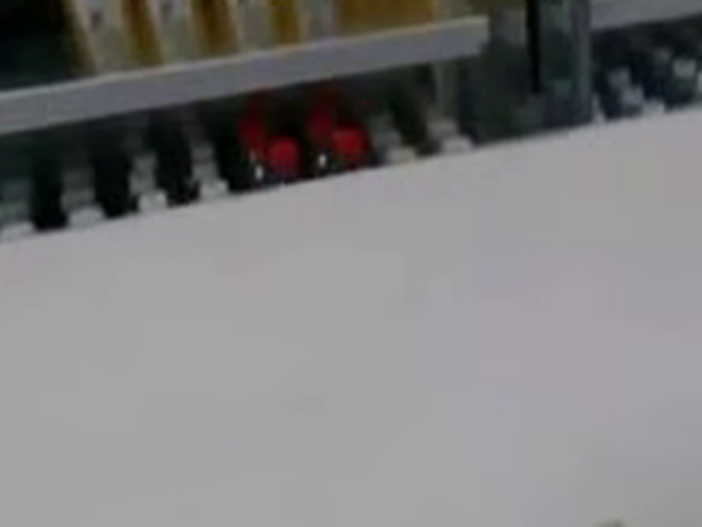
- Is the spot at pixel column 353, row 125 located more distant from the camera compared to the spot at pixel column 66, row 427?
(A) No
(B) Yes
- (B)
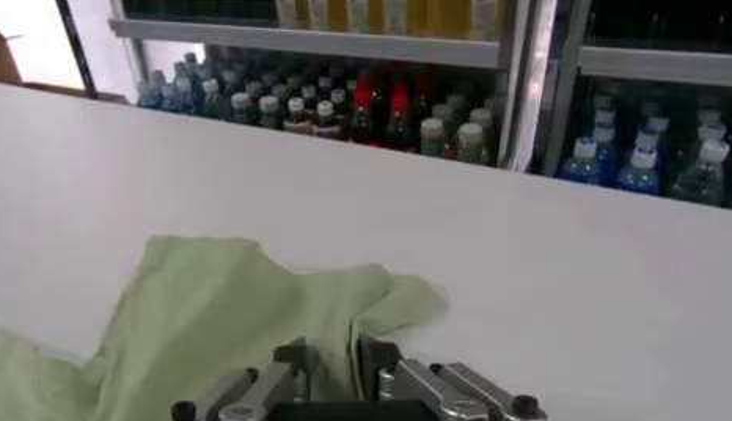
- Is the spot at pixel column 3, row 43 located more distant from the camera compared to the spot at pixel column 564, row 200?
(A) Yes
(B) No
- (A)
